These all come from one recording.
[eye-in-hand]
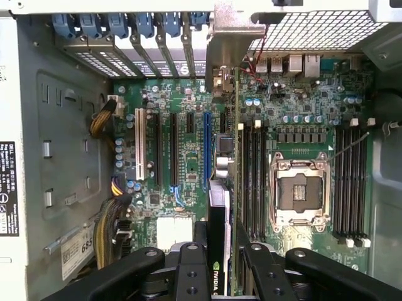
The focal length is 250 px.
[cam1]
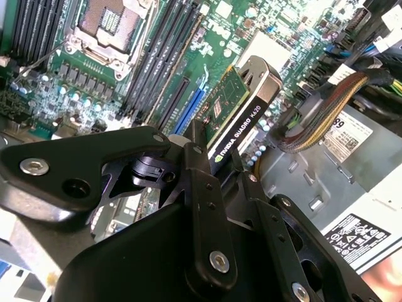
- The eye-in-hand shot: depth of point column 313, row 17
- 6.8 in
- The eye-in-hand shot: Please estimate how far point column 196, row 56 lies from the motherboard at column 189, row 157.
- 4.9 in
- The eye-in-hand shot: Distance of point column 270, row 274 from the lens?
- 3.5 in
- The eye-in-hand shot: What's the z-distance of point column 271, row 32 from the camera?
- 8.0 in
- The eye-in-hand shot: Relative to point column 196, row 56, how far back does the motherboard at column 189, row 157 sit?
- 3.1 in
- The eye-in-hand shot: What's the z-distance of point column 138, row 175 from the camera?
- 11.7 in
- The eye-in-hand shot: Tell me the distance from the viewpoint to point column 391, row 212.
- 11.0 in
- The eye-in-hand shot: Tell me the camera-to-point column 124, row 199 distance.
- 9.9 in
